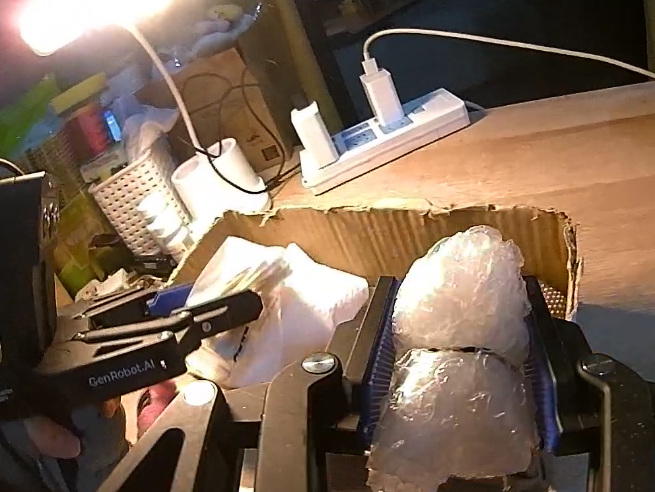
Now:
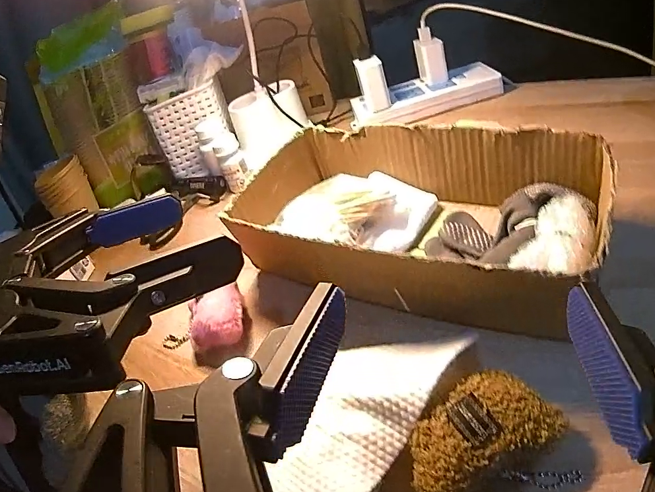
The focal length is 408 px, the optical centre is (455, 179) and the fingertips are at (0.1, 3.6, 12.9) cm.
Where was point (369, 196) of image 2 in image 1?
[283, 290]
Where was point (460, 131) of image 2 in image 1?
[382, 212]
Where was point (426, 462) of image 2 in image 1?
out of view
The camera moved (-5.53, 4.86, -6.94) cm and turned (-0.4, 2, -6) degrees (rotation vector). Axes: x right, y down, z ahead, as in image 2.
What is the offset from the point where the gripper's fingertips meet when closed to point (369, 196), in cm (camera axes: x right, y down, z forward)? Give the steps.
Match in image 1: (283, 290)
Lens distortion: too large to triangulate
Estimated depth ≈ 30.1 cm
Right of the camera ≈ -6.5 cm
Down from the camera ≈ 1.2 cm
Offset = (right, down, depth) - fingertips = (-6.5, 1.2, 30.1) - (0.1, 3.6, 12.9) = (-6.6, -2.4, 17.2) cm
If I closed now, would that point be between the fingertips? no
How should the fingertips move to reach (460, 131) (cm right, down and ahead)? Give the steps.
Match in image 1: (382, 212)
Lens distortion: small
Corrected for the turn = (382, 212) rotated by (0.4, -2, 6) degrees = (364, 201)
Parallax in x = 364 - 460 = -96 px
Pixels from centre = 364 - 455 = -91 px
Depth = (focal length × move right - pixels from centre × move ahead) / parallax = (408 × (-5.53) - (-91) × (-6.94)) / (-96) = (-2256.24 - 631.54) / (-96) = -2887.78 / (-96) = 30.1 cm
Right of the camera = (x - centre x) × depth / focal length = (460 - 455) × 30.1 / 408 = 0.4 cm
Down from the camera = (y - centre y) × depth / focal length = (131 - 179) × 30.1 / 408 = -3.5 cm
Offset = (right, down, depth) - fingertips = (0.4, -3.5, 30.1) - (0.1, 3.6, 12.9) = (0.3, -7.1, 17.2) cm
If I closed now, would that point be between the fingertips? no
